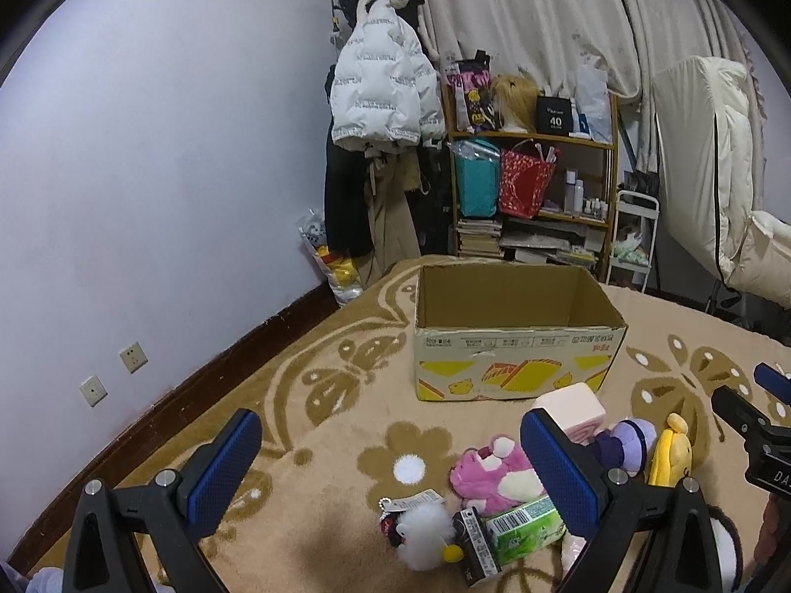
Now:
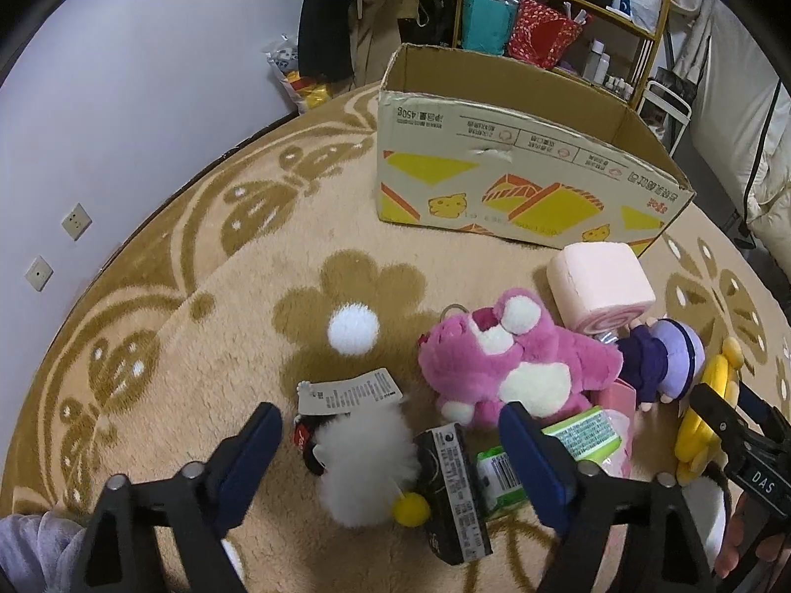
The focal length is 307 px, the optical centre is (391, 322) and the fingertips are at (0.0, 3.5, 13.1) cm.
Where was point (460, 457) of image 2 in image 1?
[477, 523]
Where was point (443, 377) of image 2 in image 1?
[465, 486]
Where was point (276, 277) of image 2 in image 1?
[356, 440]
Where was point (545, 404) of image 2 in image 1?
[527, 492]
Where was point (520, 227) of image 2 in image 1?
[509, 391]
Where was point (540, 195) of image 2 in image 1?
[517, 370]
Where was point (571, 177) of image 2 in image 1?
[534, 354]
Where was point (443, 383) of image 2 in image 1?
[465, 489]
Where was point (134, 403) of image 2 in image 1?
[253, 514]
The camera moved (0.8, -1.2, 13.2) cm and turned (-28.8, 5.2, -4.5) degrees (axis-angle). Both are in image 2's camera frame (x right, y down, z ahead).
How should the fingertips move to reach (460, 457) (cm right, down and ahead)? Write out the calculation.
Match in image 1: (477, 523)
Lens distortion: too large to triangulate
Depth ≈ 11.7 cm
Right of the camera ≈ 2.9 cm
Down from the camera ≈ 5.7 cm
Offset = (right, down, depth) − fingertips = (2.9, 5.7, 11.7) − (0.0, 3.5, 13.1) = (2.9, 2.2, -1.4) cm
Is that point where the fingertips would close? maybe
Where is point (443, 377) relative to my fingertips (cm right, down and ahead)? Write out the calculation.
Match in image 1: (465, 486)
Lens distortion: too large to triangulate
Depth ≈ 14.3 cm
Right of the camera = (x − centre x) × depth / focal length = (443 − 391) × 14.3 / 307 = 2.4 cm
Down from the camera = (y − centre y) × depth / focal length = (377 − 322) × 14.3 / 307 = 2.6 cm
Offset = (right, down, depth) − fingertips = (2.4, 2.6, 14.3) − (0.0, 3.5, 13.1) = (2.4, -0.9, 1.2) cm
Is that point where the fingertips would close? maybe
